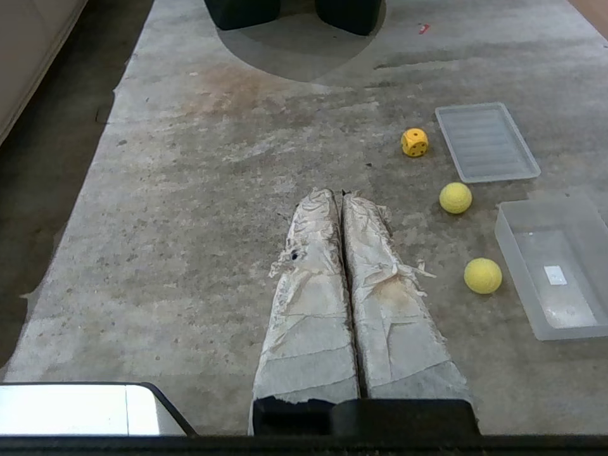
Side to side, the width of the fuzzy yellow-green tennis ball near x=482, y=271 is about 64 millimeters.
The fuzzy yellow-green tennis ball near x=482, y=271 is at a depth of 746 millimeters.
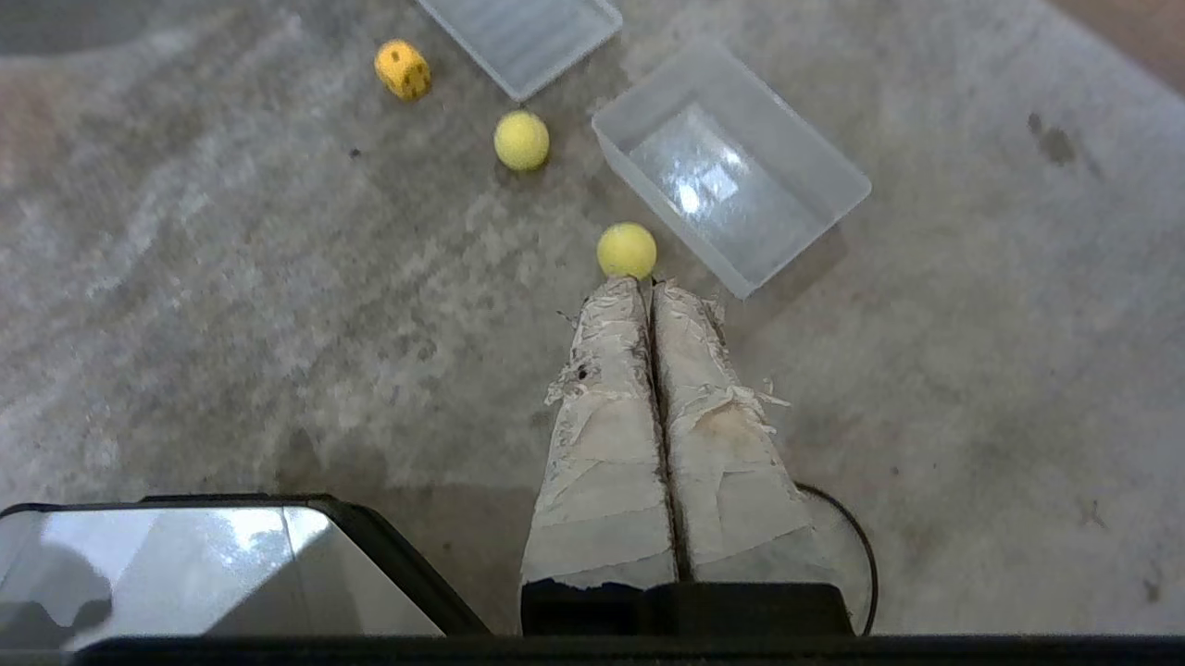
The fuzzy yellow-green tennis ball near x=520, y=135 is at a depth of 693 millimeters.
